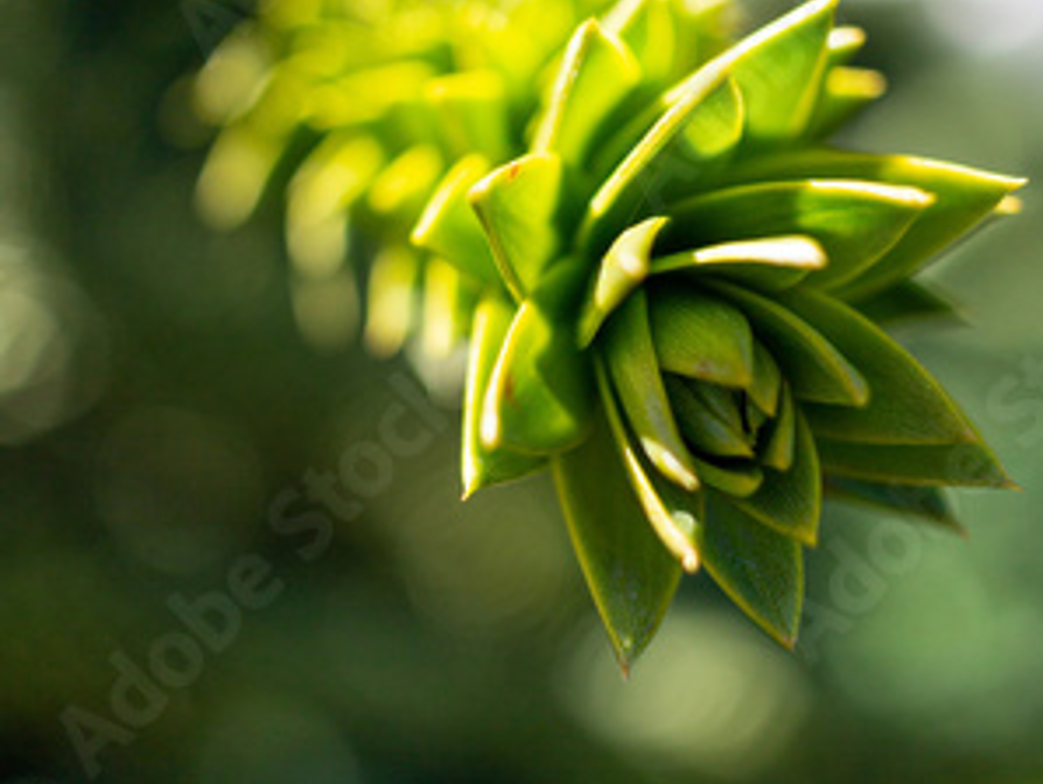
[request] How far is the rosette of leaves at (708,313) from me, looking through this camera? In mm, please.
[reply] Approx. 187 mm.
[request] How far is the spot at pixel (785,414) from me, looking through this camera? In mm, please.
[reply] Approx. 183 mm.
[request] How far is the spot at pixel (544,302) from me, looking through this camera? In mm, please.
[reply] Approx. 191 mm.
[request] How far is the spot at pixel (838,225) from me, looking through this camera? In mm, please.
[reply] Approx. 183 mm.
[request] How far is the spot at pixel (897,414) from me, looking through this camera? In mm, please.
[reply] Approx. 183 mm.
